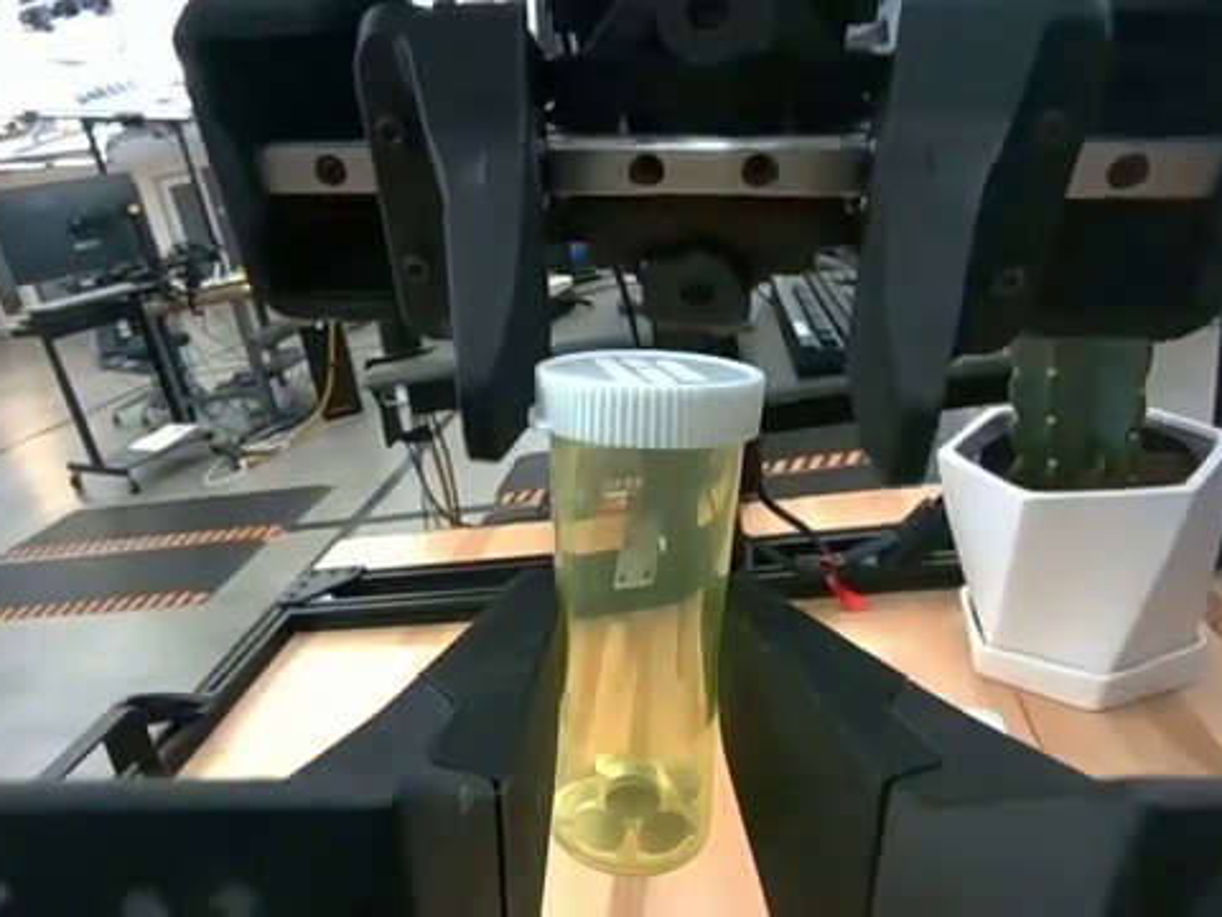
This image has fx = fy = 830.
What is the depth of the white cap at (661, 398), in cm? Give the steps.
True size: about 2.4 cm
Opposite edges: (538, 398), (762, 398)
Size in the image = 762 - 538 = 224 px
Depth = focal length * true size / size in the image = 830 * 2.4 / 224 = 8.9 cm
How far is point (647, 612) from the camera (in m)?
0.093
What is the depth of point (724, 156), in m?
0.142
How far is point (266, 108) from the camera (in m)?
0.151
